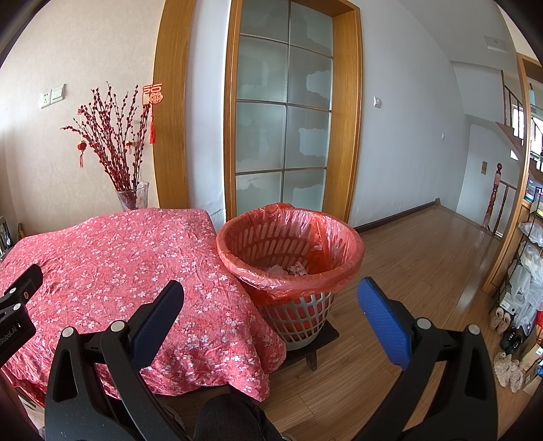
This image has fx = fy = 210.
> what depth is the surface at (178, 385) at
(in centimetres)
Roughly 21 centimetres.
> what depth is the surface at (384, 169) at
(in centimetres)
Roughly 176 centimetres.
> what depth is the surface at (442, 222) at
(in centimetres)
Roughly 226 centimetres.
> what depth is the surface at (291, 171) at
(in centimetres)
Roughly 166 centimetres.
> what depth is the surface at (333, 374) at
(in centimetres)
Roughly 74 centimetres.
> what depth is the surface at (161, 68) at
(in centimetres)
Roughly 69 centimetres.
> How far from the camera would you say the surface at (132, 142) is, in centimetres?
Roughly 80 centimetres.
